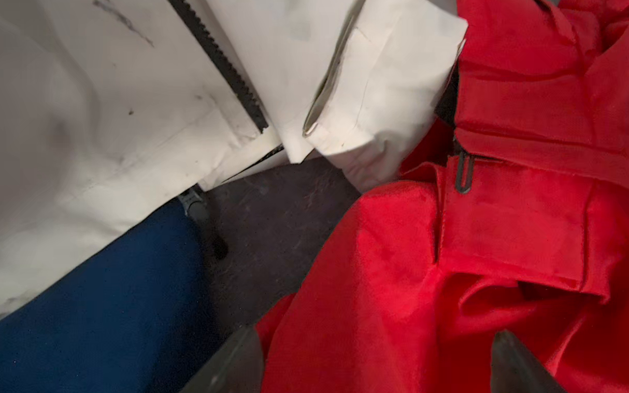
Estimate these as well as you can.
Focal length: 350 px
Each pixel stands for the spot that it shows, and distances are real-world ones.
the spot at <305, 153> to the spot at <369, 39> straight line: 8.0 centimeters
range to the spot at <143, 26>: 16.4 centimeters
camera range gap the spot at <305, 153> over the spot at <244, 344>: 10.5 centimeters
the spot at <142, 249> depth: 17.9 centimeters
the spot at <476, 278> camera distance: 20.2 centimeters
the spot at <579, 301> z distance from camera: 19.2 centimeters
